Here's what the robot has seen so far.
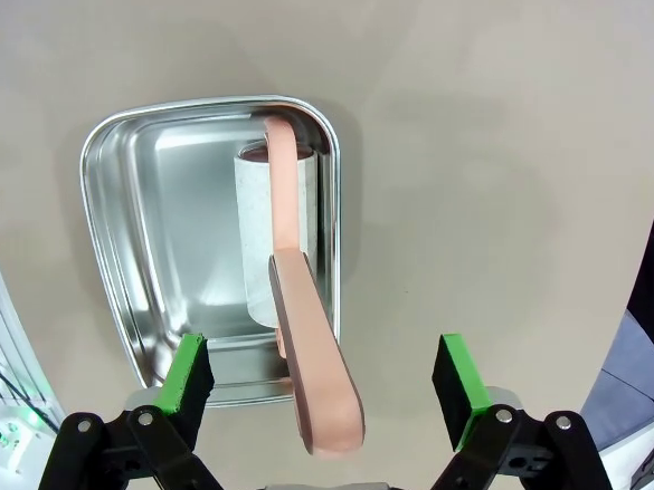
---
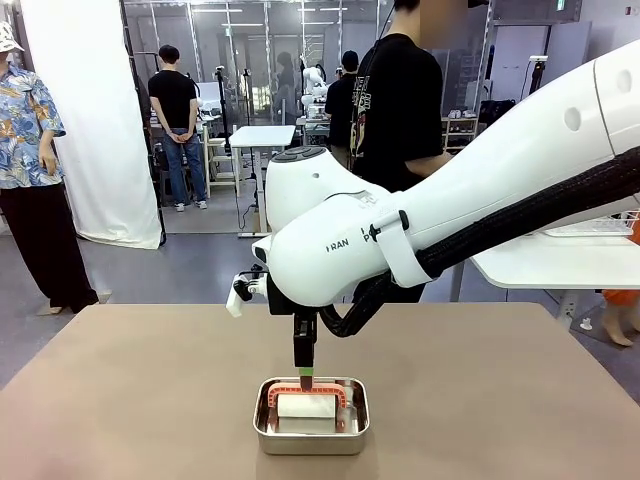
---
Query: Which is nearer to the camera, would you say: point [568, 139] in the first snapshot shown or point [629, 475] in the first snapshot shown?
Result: point [568, 139] in the first snapshot shown
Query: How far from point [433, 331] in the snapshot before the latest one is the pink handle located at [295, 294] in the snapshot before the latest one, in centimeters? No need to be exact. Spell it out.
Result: nineteen centimetres
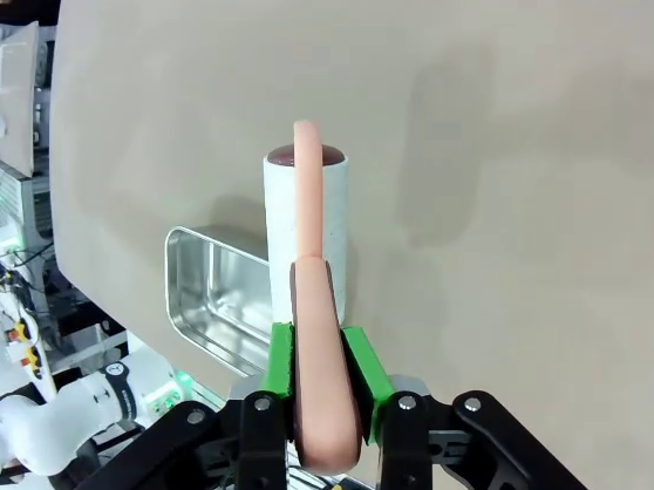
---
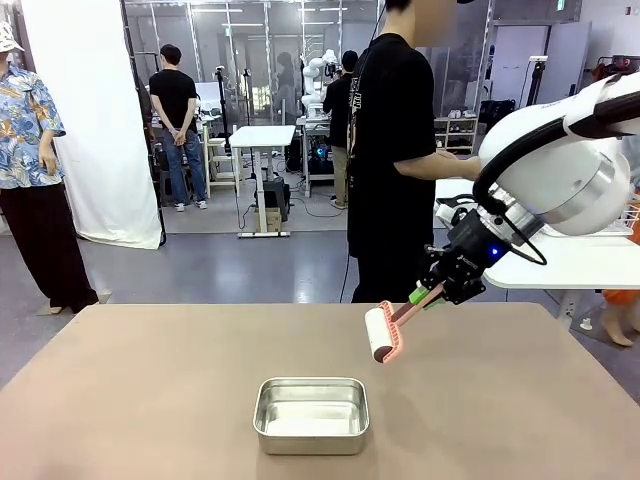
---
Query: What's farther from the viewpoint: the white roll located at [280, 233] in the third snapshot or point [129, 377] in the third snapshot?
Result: point [129, 377] in the third snapshot
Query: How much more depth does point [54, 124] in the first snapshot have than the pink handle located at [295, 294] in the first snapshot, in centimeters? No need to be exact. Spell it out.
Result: four centimetres
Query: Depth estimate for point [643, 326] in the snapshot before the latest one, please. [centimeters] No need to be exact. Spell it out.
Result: twenty-four centimetres
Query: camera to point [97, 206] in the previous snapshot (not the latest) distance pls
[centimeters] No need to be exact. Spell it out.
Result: sixty-one centimetres
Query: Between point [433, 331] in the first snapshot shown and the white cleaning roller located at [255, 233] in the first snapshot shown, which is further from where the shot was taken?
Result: point [433, 331] in the first snapshot shown
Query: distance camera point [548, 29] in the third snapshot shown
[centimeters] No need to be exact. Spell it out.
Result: twenty-four centimetres
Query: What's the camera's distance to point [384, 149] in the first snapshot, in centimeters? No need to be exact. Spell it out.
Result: twenty-five centimetres
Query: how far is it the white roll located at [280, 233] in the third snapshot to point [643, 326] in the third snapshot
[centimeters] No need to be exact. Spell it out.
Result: twenty-six centimetres
